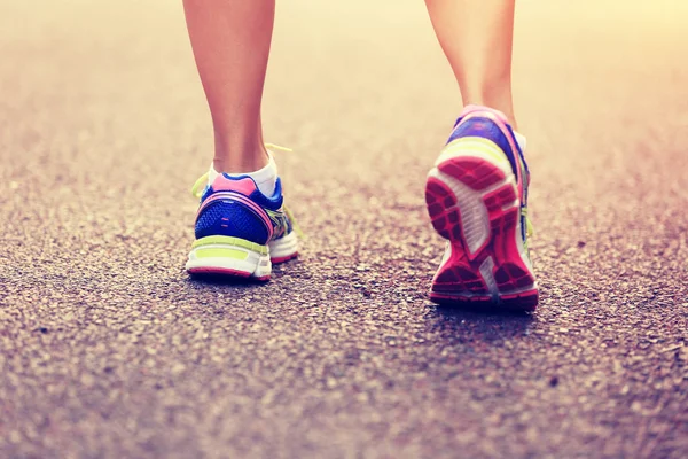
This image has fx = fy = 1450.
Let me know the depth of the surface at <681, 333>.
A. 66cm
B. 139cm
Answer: B. 139cm
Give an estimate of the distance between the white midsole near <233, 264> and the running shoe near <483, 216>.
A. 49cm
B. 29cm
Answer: B. 29cm
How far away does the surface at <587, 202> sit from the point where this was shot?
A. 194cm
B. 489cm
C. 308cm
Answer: A. 194cm
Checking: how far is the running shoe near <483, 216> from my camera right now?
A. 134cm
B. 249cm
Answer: A. 134cm
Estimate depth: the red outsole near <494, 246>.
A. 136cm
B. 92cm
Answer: A. 136cm
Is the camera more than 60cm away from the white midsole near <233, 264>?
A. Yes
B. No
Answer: A. Yes
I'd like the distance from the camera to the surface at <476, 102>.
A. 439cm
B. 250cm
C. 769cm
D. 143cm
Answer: D. 143cm
